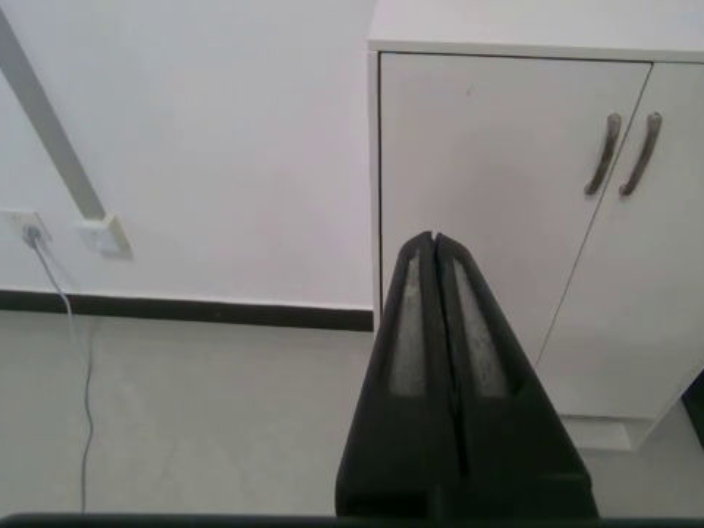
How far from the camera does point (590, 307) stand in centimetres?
56.6

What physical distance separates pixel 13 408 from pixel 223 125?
701mm

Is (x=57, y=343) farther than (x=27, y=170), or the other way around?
(x=57, y=343)

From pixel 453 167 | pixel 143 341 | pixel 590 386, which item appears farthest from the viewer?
pixel 143 341

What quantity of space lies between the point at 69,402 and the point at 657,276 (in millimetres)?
1028

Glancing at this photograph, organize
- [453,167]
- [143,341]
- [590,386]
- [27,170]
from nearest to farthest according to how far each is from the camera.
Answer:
[453,167] → [590,386] → [27,170] → [143,341]

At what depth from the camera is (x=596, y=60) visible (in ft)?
1.20

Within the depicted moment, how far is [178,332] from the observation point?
1047 millimetres

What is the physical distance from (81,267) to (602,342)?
95.9 cm

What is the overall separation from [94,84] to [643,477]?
1085 mm

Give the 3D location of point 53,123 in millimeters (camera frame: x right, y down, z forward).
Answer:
(-451, -212, 765)

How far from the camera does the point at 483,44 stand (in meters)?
0.37

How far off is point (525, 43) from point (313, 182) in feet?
1.53

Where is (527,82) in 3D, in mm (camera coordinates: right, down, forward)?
(145, -150, 385)

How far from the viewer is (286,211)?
83.2 cm

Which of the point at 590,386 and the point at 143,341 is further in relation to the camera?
the point at 143,341

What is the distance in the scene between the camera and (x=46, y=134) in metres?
0.77

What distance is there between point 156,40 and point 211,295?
0.50 m

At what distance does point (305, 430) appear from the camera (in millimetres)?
885

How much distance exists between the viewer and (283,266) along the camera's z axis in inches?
36.43

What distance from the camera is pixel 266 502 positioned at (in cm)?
80.5

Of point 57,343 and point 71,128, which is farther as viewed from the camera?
point 57,343

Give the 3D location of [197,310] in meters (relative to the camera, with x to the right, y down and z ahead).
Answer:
(-0.322, 0.097, 1.030)
